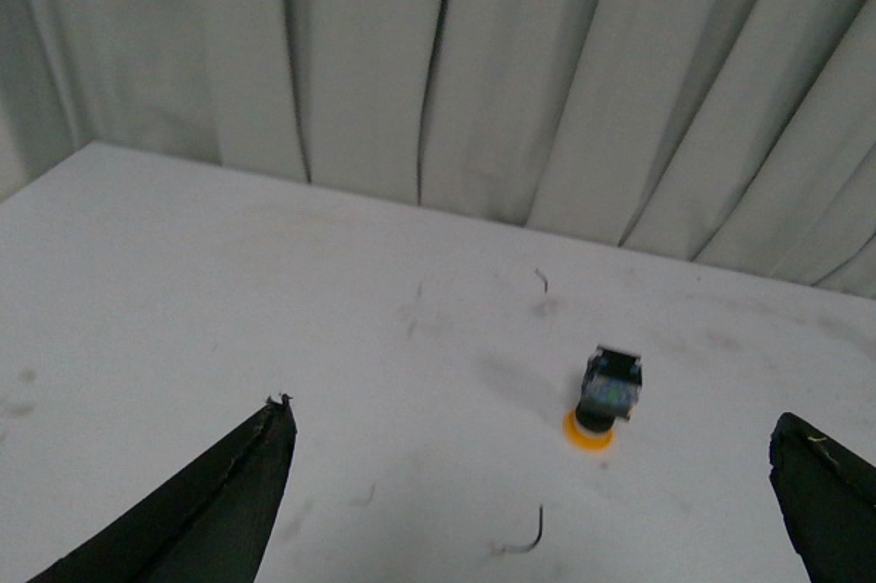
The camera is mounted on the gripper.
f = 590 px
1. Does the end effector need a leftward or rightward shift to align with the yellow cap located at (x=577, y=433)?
right
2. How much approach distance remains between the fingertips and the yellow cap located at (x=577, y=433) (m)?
0.248 meters
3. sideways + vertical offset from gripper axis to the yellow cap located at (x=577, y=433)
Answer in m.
0.071 meters right, 0.249 meters down
